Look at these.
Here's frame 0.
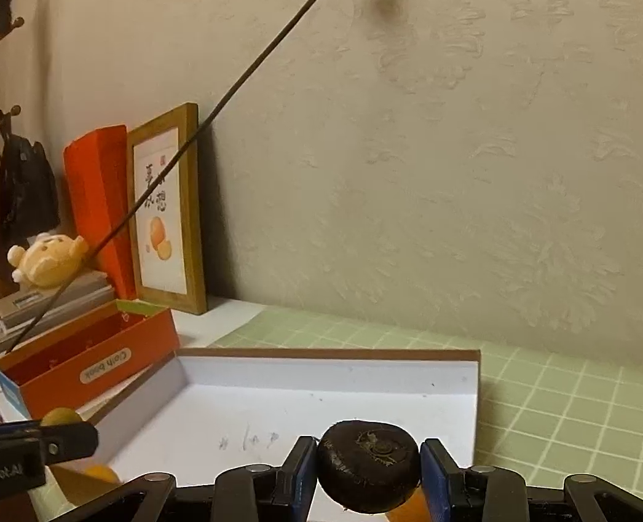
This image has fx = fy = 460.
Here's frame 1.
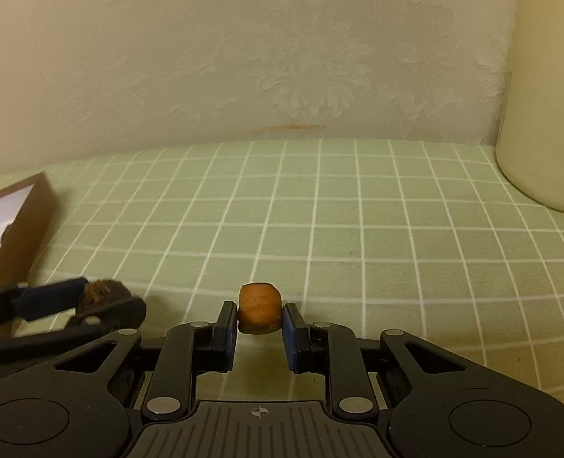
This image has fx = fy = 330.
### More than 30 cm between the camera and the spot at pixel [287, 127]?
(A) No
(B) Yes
B

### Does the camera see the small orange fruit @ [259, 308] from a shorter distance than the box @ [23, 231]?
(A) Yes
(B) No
A

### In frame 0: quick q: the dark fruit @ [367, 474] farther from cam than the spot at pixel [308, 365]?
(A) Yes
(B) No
B

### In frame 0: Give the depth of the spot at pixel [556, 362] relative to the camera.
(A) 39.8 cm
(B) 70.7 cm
A

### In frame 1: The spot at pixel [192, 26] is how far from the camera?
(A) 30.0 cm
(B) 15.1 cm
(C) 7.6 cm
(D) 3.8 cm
A

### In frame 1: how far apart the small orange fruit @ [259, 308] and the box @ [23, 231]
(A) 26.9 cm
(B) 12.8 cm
A

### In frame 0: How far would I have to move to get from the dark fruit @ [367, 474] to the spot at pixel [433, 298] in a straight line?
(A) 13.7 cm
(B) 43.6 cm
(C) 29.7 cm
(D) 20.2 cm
B

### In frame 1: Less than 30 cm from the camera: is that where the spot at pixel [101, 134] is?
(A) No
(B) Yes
A

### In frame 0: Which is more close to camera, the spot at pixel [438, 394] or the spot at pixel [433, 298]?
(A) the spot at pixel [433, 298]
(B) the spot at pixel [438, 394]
B

